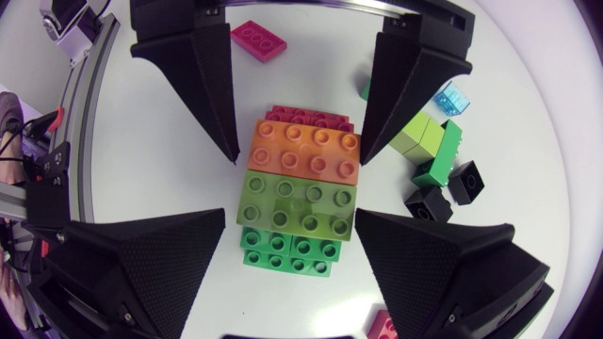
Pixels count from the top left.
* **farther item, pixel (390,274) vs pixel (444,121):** pixel (444,121)
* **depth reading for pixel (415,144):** 15.4 cm
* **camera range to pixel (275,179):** 11.2 cm
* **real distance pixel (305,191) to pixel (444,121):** 18.7 cm
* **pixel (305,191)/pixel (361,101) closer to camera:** pixel (305,191)
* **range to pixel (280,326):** 14.0 cm
